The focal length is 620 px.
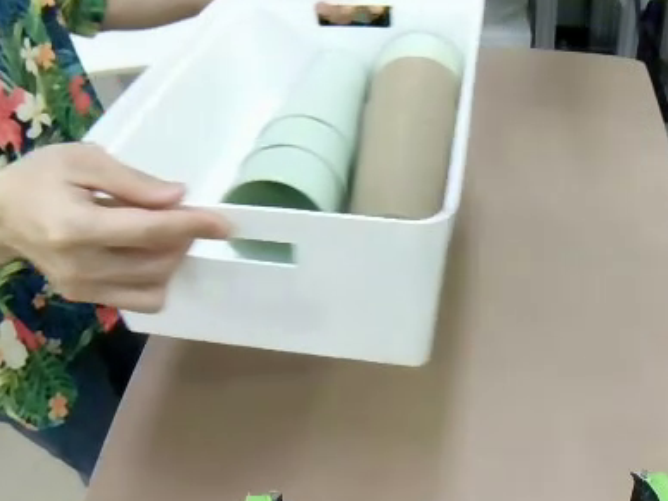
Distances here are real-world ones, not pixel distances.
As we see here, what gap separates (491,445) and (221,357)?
286 millimetres

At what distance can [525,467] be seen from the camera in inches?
19.60

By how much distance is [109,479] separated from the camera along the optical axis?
545mm

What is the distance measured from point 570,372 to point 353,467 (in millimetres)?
225

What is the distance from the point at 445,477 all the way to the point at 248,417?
0.637 feet

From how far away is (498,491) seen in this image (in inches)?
19.18

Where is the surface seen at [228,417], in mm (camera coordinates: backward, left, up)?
(-580, 104, -158)

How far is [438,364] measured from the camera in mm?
588

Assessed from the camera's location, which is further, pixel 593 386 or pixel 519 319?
pixel 519 319

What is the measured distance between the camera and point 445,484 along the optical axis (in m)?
0.500

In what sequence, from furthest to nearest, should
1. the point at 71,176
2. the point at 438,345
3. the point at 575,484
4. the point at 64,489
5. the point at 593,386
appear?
the point at 64,489, the point at 438,345, the point at 593,386, the point at 575,484, the point at 71,176

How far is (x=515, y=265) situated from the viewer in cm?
66.2

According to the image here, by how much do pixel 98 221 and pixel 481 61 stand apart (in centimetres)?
82.0

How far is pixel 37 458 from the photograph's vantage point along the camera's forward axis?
1584mm

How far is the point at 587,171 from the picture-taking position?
2.488 ft

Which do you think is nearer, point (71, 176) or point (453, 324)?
point (71, 176)

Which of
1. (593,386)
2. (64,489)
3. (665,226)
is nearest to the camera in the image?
(593,386)

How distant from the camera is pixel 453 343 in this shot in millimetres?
603

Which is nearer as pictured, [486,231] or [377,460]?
[377,460]

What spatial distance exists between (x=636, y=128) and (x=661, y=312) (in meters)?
0.347

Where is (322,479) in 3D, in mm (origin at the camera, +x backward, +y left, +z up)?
(-520, 12, -199)

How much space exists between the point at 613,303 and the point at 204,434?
0.437 metres

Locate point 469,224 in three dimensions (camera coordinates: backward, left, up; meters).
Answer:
(-0.717, -0.157, 0.031)
